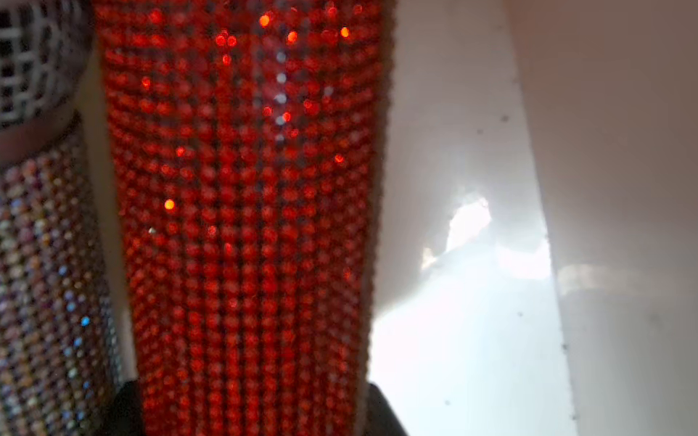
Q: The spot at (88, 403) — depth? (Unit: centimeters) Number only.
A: 7.8
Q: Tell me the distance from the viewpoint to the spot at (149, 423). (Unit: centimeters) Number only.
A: 7.4
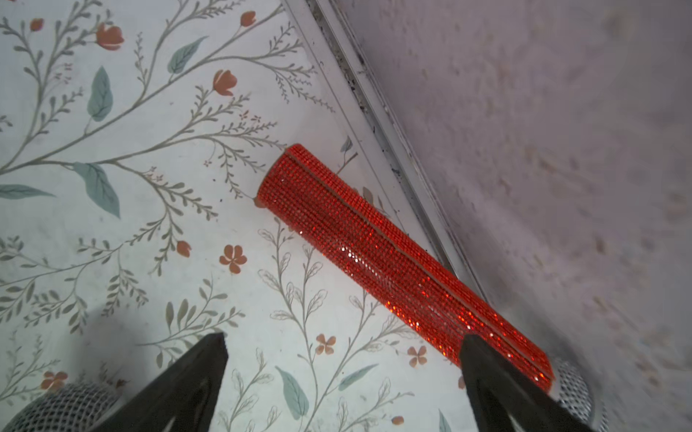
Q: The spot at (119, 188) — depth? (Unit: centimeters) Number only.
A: 15.2
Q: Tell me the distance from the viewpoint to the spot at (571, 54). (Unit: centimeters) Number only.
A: 8.1
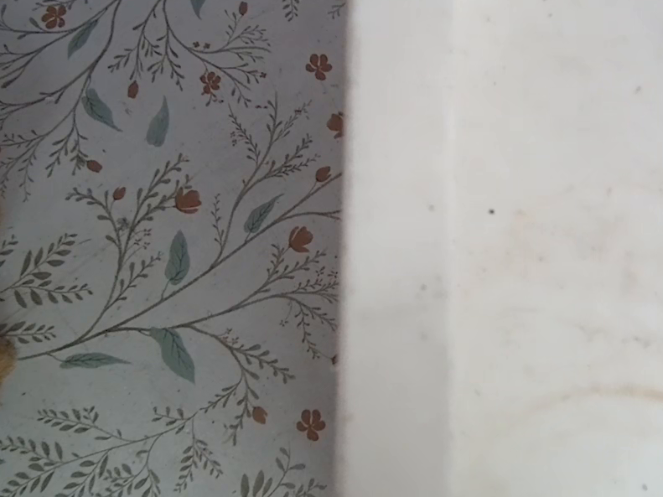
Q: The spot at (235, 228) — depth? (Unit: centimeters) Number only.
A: 35.3
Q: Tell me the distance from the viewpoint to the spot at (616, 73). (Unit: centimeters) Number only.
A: 11.1
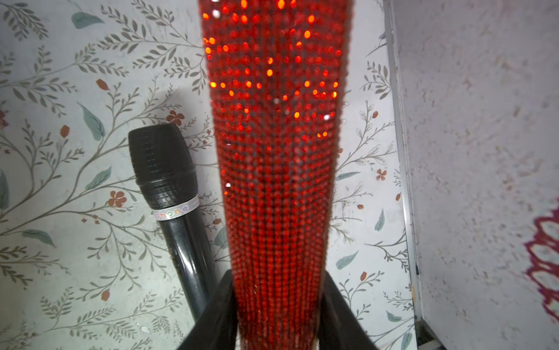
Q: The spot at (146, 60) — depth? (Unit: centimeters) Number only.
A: 17.5
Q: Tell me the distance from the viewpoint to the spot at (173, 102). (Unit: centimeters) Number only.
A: 18.4
